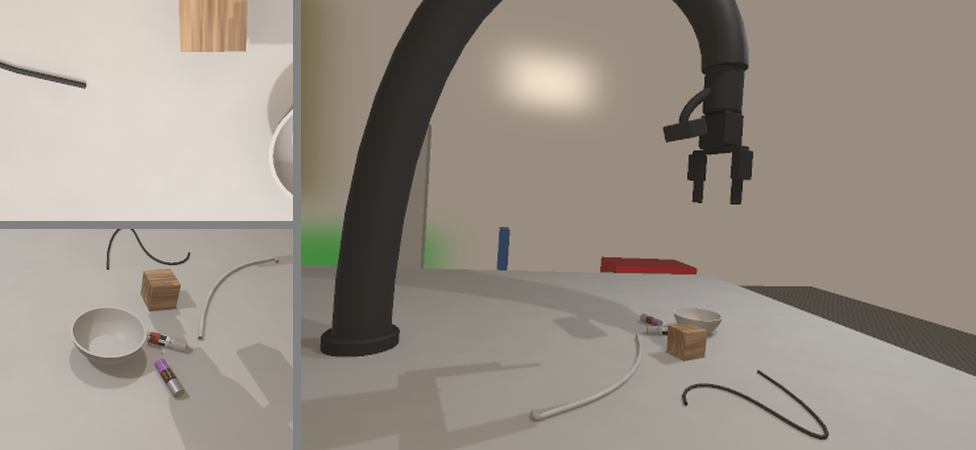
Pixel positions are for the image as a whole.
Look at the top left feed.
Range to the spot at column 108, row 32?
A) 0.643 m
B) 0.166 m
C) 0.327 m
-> C) 0.327 m
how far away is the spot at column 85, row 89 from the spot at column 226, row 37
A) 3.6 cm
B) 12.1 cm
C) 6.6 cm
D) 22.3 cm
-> B) 12.1 cm
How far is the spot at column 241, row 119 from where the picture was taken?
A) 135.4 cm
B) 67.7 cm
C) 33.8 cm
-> C) 33.8 cm
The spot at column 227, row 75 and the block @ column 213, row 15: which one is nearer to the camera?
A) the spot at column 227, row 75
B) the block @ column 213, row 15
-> B) the block @ column 213, row 15
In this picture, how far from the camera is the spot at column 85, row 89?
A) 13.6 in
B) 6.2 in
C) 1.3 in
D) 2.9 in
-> A) 13.6 in
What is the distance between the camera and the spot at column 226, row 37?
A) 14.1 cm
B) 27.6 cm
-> B) 27.6 cm
